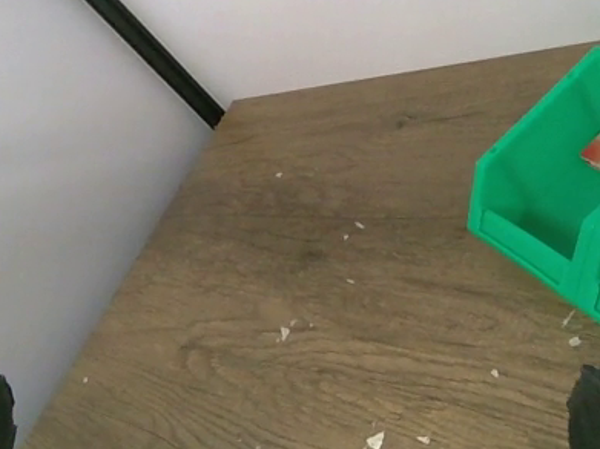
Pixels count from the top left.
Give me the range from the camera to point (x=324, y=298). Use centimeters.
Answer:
62.3 centimeters
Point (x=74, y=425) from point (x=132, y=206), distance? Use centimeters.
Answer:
34.8 centimeters
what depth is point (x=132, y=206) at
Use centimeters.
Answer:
95.3 centimeters
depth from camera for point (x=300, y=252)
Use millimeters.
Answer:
686 millimeters
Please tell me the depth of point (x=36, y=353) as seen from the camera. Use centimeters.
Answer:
85.1 centimeters
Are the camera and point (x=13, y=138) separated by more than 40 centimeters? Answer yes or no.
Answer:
yes
